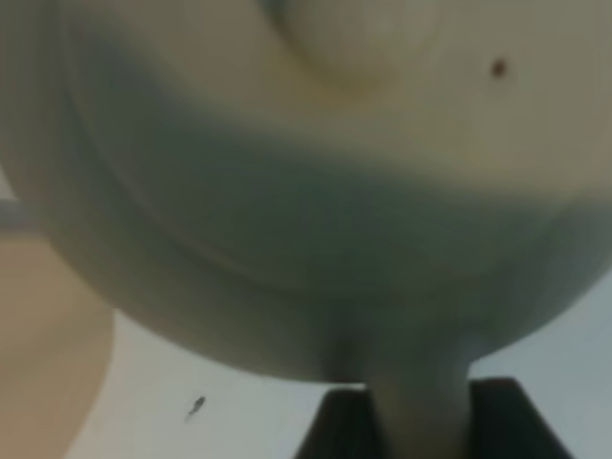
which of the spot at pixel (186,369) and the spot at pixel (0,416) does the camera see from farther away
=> the spot at pixel (186,369)
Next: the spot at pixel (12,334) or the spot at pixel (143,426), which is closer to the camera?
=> the spot at pixel (12,334)
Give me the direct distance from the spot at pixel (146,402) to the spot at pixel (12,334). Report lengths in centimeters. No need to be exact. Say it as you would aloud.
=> ten centimetres
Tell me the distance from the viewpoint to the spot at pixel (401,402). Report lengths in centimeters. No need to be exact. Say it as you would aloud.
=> eleven centimetres
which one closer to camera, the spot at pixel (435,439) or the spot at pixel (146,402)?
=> the spot at pixel (435,439)
